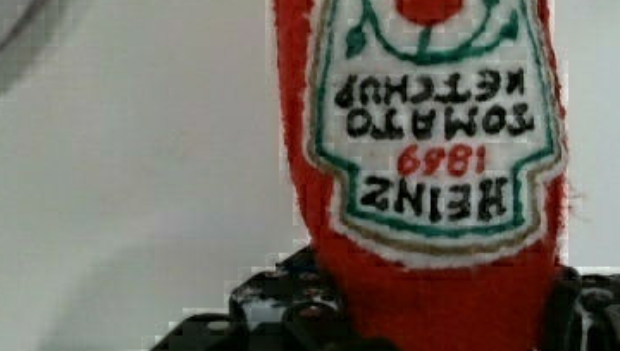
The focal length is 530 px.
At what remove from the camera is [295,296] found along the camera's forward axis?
12.2 cm

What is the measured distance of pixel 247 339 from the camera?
0.107 m

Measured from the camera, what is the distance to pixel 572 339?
128 millimetres

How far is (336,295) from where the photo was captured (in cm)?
12.3

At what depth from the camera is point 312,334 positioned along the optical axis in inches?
3.96

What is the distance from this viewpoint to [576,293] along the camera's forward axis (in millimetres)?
130

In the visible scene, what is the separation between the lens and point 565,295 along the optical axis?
5.21 inches

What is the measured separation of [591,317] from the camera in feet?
0.398

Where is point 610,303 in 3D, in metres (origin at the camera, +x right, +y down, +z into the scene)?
(0.069, 0.029, 0.123)

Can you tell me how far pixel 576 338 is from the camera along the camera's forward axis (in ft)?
0.415
